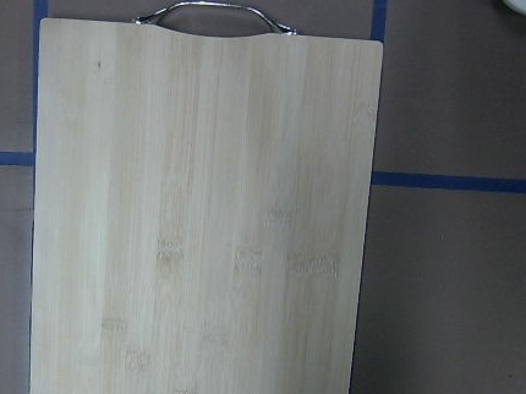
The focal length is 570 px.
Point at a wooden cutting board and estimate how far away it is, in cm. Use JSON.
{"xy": [202, 163], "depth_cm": 41.0}
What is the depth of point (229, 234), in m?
0.416
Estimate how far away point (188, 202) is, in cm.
41.4
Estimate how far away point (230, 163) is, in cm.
41.0
